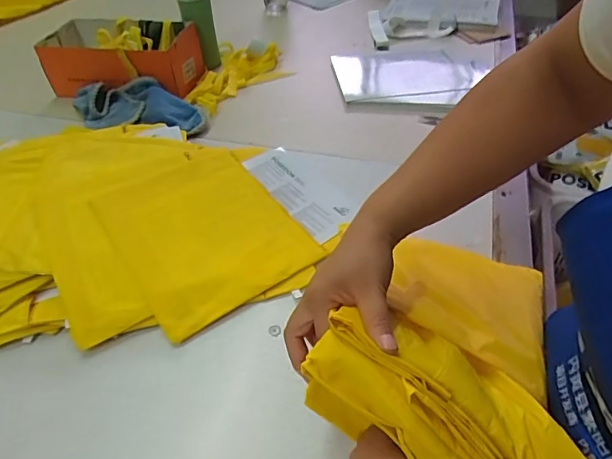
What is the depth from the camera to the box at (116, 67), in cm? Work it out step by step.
Edges: (38, 58), (203, 58)
Real span parallel to the image plane ≈ 36.1 cm
Span in the image = 203 - 38 = 165 px
Focal length ≈ 450 px
Depth = focal length × real span / span in the image = 450 × 36.1 / 165 = 98.5 cm
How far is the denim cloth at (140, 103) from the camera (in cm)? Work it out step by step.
Edges: (73, 100), (205, 112)
Real span parallel to the image plane ≈ 26.0 cm
Span in the image = √((205 - 73)² + (112 - 100)²) = 133 px
Depth = focal length × real span / span in the image = 450 × 26.0 / 133 = 88.0 cm
